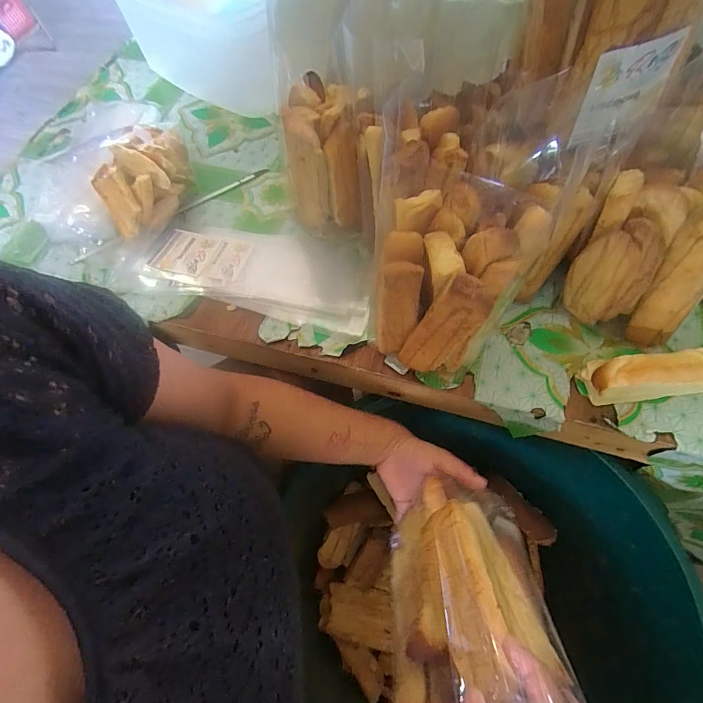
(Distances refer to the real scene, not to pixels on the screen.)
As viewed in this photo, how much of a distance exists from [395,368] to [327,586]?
0.418 metres

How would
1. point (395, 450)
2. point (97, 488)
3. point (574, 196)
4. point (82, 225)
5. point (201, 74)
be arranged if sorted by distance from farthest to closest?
point (201, 74) → point (82, 225) → point (395, 450) → point (574, 196) → point (97, 488)

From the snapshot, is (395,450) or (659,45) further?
(395,450)

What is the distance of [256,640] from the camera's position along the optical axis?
0.668 ft

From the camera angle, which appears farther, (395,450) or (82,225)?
(82,225)

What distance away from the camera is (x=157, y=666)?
16.1cm

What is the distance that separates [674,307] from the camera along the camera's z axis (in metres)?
0.374

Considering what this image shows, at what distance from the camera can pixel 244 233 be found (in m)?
0.523

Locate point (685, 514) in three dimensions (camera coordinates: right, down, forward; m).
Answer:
(0.458, 0.223, 0.535)

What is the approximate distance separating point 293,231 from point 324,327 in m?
0.167

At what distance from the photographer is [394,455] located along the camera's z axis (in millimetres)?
419

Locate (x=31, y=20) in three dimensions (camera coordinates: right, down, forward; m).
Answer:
(-1.465, -1.514, 1.787)

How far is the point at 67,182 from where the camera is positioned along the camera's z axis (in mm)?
543

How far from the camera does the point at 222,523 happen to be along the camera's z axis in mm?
210

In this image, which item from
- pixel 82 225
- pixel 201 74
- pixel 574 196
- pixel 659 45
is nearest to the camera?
pixel 659 45

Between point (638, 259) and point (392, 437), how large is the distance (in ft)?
0.913

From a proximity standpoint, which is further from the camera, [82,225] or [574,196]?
[82,225]

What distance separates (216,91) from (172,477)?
0.691m

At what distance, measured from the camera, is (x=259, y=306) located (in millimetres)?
463

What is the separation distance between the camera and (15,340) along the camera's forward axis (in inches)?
6.57

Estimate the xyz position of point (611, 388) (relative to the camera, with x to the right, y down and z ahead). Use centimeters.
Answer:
(24.3, 3.5, 36.5)

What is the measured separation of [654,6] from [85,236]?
1.918 ft

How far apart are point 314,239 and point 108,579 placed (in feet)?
1.435
